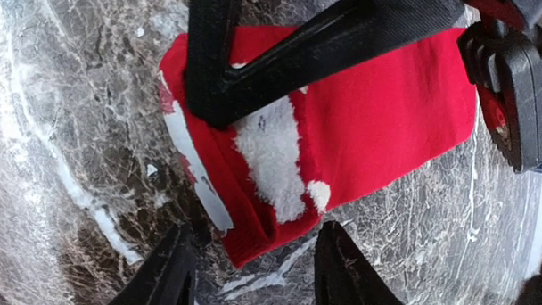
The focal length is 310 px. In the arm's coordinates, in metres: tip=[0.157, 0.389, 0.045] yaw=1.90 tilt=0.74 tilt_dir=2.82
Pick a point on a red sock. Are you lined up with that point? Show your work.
Red sock: at (376, 128)
Going straight down, the gripper lands at: (221, 213)
Offset right in the image ~ 0.084 m
Offset up in the image ~ 0.027 m
Image right, in the arm's axes = (cos(yaw), sin(yaw)) = (cos(1.90), sin(1.90)) = (-0.323, 0.946)
Image up, in the arm's axes = (-sin(yaw), cos(yaw)) = (-0.946, -0.323)
Move = offset right * image right + offset up * image up = 0.084 * (-0.323, 0.946) + 0.027 * (-0.946, -0.323) = (-0.053, 0.071) m
Goal = tip + move = (0.157, 0.389) + (-0.053, 0.071) = (0.104, 0.460) m
Length of the move = sqrt((-0.053)**2 + 0.071**2) = 0.089 m
Lined up (within 0.02 m)? 0.089 >= 0.02, so no
